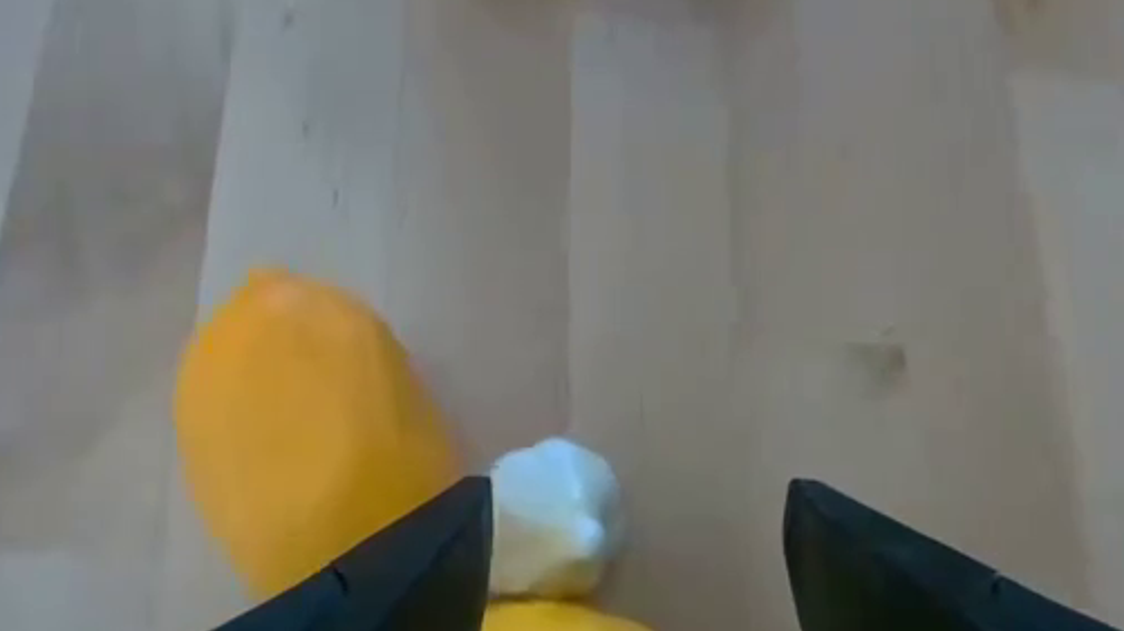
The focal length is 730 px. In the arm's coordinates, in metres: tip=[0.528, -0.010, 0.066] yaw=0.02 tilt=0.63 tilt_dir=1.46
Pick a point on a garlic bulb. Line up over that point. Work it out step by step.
Garlic bulb: pixel (551, 520)
Where the gripper would land: (604, 524)
Error right in the image: about -0.011 m
Error up in the image: about 0.000 m
Image right, in the arm's axes = (cos(yaw), sin(yaw)) = (cos(0.02), sin(0.02)) = (1.000, 0.020)
Image up, in the arm's axes = (-sin(yaw), cos(yaw)) = (-0.020, 1.000)
Move = error right * image right + error up * image up = -0.011 * (1.000, 0.020) + 0.000 * (-0.020, 1.000) = (-0.011, 0.000) m
Goal = tip + move = (0.528, -0.010) + (-0.011, 0.000) = (0.517, -0.010) m
Length of the move = sqrt((-0.011)^2 + 0.000^2) = 0.011 m
Lined up before the move (within 0.02 m)? 0.011 < 0.02, so yes
